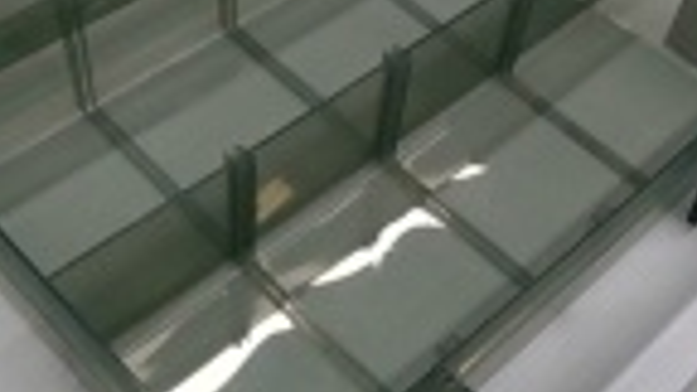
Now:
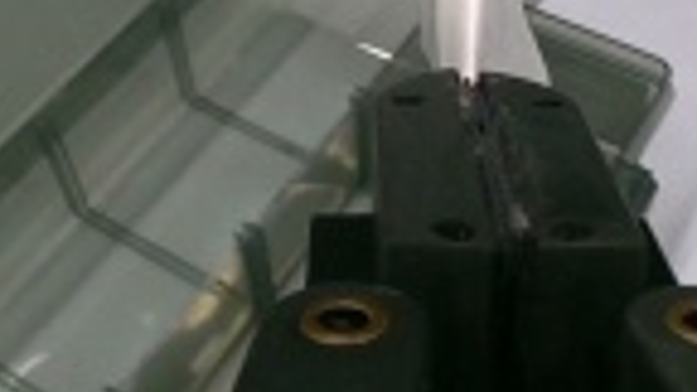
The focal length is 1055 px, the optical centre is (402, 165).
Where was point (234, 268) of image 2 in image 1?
[376, 88]
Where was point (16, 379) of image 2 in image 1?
[136, 150]
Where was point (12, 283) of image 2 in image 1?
[151, 69]
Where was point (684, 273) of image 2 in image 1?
out of view
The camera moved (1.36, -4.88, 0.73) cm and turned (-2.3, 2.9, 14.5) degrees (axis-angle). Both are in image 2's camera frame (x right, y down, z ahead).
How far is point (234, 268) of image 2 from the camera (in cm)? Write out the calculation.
In image 1: (376, 88)
Lens distortion: small
Without the rotation = (376, 88) rotated by (2.3, -2.9, -14.5) degrees = (299, 61)
Disparity in y = 61 − 268 = -207 px
Pixels from centre = 61 − 165 = -104 px
Depth = (focal length × move down − pixels from centre × move ahead) ÷ disparity = (1055 × (-4.88) − (-104) × 0.73) ÷ (-207) = (-5148.4 − (-75.92)) ÷ (-207) = -5072.48 ÷ (-207) = 24.5 cm
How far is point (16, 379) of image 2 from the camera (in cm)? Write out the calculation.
In image 1: (136, 150)
Lens distortion: small
Without the rotation = (136, 150) rotated by (2.3, -2.9, -14.5) degrees = (78, 182)
Disparity in y = 182 − 379 = -197 px
Pixels from centre = 182 − 165 = 17 px
Depth = (focal length × move down − pixels from centre × move ahead) ÷ disparity = (1055 × (-4.88) − 17 × 0.73) ÷ (-197) = (-5148.4 − 12.41) ÷ (-197) = -5160.81 ÷ (-197) = 26.2 cm
